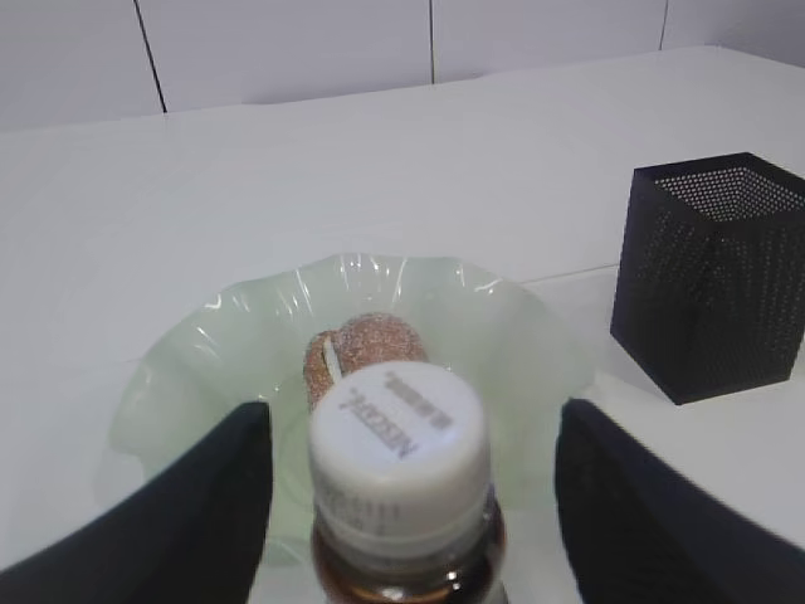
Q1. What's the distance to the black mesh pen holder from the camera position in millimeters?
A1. about 302 mm

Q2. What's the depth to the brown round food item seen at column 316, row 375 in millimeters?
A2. about 285 mm

